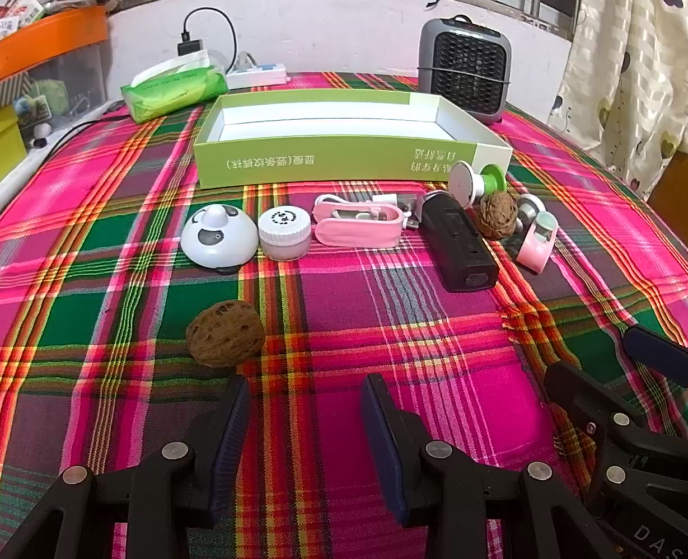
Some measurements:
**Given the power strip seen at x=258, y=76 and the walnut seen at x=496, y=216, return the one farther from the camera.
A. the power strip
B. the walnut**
A

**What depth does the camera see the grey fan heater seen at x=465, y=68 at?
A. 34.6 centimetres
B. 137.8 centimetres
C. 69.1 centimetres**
A

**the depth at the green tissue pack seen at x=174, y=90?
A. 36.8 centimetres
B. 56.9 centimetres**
A

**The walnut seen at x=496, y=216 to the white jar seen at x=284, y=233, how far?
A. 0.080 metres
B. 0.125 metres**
B

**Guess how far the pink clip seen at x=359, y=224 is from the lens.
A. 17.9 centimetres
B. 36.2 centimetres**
A

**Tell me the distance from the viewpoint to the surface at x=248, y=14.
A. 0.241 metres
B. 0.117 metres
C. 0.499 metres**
C

